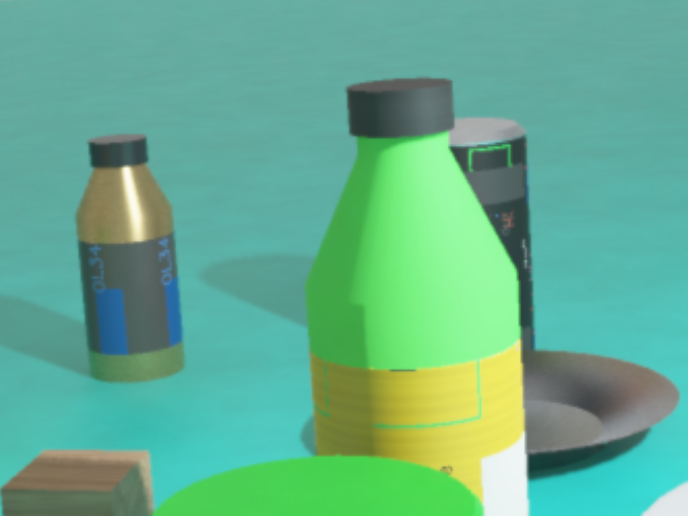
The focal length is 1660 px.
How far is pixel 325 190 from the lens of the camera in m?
1.37

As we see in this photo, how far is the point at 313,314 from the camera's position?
470mm

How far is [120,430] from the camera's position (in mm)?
776

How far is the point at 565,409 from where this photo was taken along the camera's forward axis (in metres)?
0.75

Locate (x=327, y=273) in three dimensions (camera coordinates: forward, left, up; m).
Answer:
(0.464, 0.005, -0.004)

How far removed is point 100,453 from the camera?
61.6 cm

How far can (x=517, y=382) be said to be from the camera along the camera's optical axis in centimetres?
47.4

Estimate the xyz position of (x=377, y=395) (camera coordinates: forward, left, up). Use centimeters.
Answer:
(45.7, -0.9, -3.8)

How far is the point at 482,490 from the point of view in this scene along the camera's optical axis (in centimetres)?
46.5

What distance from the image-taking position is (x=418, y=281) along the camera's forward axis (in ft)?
1.48

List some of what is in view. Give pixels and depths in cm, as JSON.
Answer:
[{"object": "bottle", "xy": [129, 267], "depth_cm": 83.9}]
